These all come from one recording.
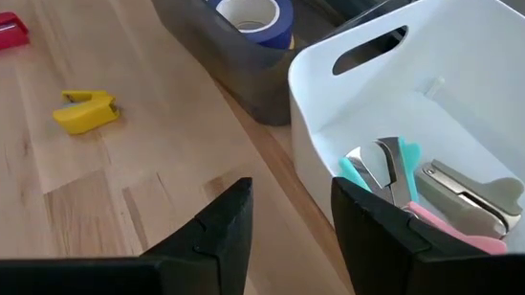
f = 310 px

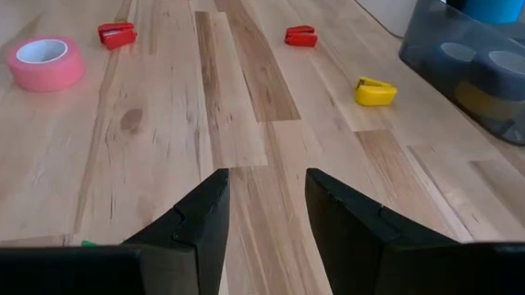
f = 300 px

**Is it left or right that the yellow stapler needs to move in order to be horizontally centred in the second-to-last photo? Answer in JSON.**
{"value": "right"}

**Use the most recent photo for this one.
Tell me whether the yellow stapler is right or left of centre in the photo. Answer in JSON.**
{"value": "right"}

